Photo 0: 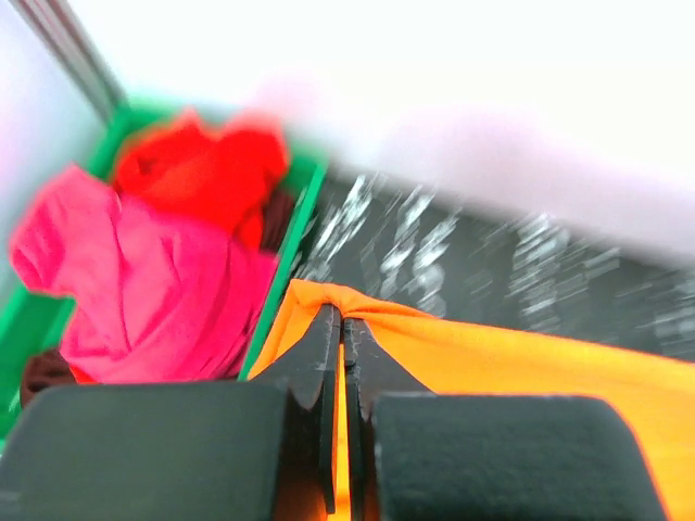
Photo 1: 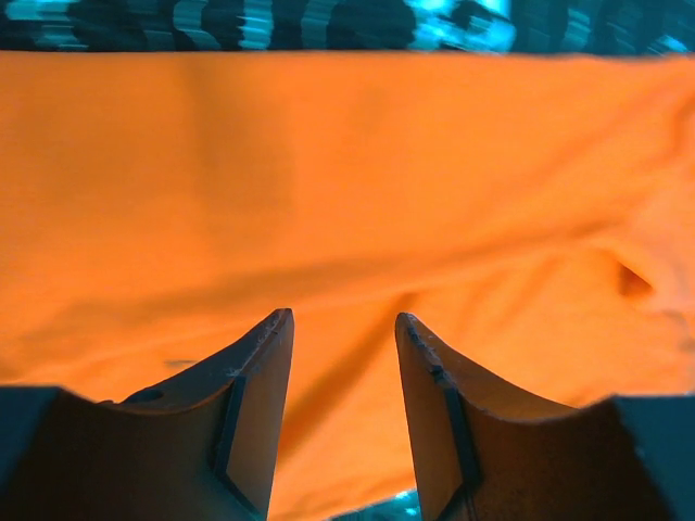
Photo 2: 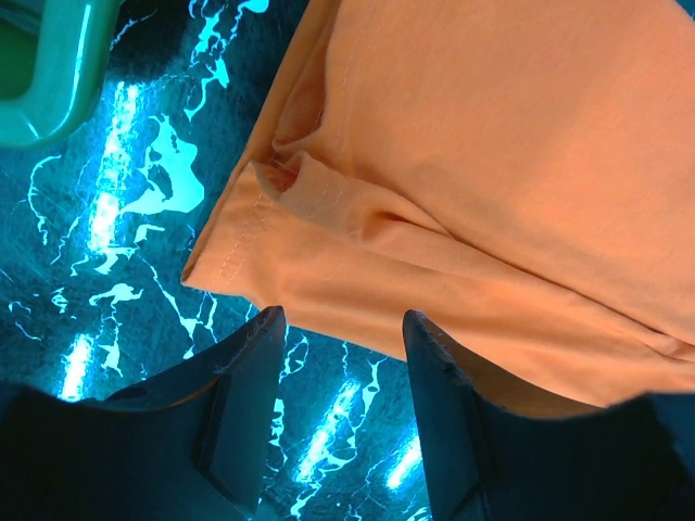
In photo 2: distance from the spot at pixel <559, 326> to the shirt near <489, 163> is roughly 11.4cm
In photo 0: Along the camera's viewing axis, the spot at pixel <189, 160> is 45.0cm out.
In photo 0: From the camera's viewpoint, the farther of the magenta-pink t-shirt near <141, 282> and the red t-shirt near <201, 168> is the red t-shirt.
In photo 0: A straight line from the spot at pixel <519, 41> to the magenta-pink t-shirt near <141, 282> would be 36.8cm long.
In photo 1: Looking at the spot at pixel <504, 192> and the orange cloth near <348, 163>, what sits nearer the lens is the orange cloth near <348, 163>.
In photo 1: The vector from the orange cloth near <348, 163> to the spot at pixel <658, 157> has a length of 22.9cm.
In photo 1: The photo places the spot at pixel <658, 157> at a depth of 29.1cm.
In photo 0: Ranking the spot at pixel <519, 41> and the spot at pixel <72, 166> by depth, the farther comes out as the spot at pixel <72, 166>.
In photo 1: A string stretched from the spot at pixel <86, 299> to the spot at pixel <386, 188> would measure 15.9cm.
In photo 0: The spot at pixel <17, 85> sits 37.9cm from the camera.
